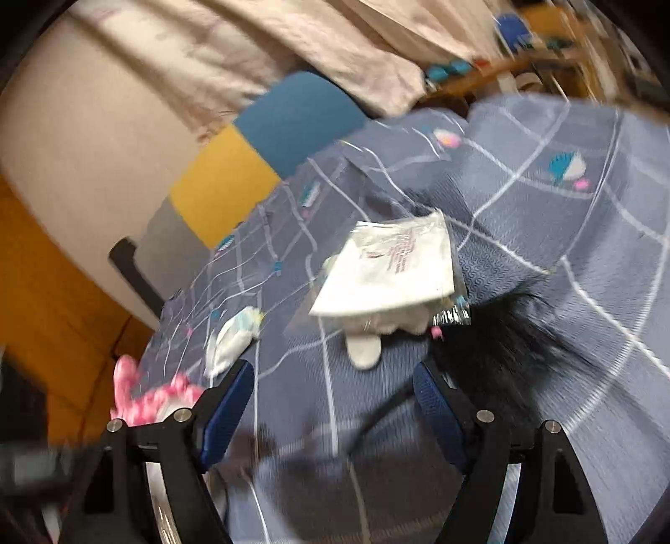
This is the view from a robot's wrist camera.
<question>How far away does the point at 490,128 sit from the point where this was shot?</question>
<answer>23.4 cm from the camera.</answer>
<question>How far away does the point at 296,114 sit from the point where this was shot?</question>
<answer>71.2 cm from the camera.</answer>
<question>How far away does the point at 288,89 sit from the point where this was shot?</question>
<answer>68.2 cm from the camera.</answer>
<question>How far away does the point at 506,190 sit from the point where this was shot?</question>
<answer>20.5 cm from the camera.</answer>
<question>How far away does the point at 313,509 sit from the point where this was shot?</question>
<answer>13.6 cm from the camera.</answer>
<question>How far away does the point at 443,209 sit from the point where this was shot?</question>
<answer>24.5 cm from the camera.</answer>
